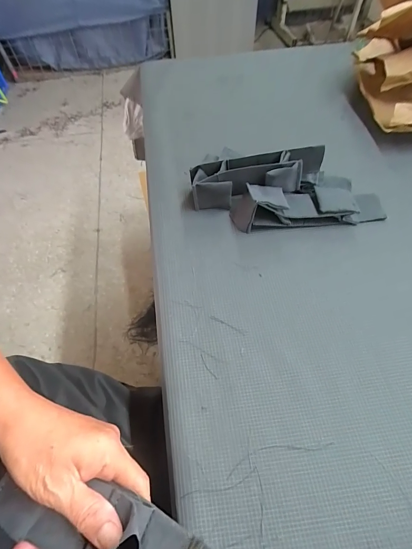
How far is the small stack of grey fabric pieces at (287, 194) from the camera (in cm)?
40.6
